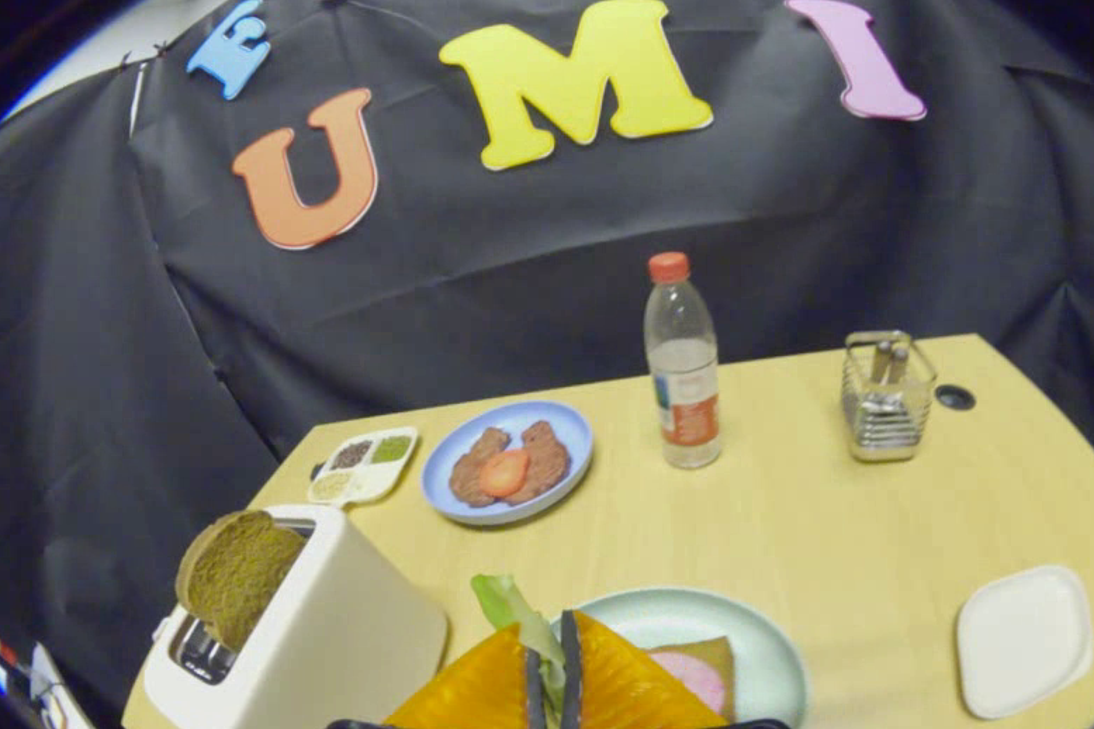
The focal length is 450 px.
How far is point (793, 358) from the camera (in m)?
0.59
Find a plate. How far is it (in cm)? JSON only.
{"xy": [515, 415], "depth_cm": 59.5}
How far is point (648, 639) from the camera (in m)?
0.28
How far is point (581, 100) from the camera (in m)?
0.51
